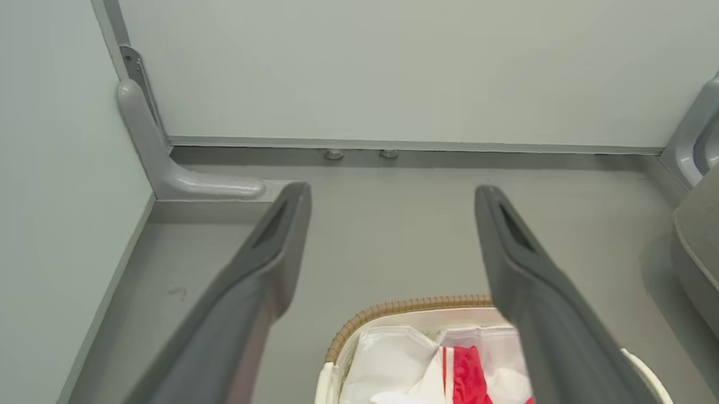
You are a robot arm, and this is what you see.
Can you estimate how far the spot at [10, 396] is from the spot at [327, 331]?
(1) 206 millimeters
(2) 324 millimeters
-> (2) 324 millimeters
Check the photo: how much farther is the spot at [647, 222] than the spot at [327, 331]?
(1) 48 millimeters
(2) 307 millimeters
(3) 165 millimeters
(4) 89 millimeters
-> (3) 165 millimeters
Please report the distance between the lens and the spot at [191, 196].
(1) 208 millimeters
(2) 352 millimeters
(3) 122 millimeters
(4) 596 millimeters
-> (4) 596 millimeters
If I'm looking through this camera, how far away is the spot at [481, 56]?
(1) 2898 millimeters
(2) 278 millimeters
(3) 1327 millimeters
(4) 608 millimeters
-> (4) 608 millimeters
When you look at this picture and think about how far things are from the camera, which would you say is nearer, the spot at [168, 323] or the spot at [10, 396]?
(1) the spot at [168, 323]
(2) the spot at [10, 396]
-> (2) the spot at [10, 396]
